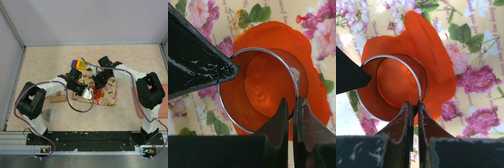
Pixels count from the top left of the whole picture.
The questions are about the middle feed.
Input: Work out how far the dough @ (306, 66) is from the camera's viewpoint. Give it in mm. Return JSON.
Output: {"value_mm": 168}
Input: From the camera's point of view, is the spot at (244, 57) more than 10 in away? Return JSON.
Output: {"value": false}
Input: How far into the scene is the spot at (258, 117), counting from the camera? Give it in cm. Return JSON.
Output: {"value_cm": 19.2}
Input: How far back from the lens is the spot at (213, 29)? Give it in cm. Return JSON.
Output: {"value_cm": 22.1}
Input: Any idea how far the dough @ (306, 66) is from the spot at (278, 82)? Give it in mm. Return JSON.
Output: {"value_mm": 30}
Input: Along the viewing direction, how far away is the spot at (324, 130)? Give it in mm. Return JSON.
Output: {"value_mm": 84}
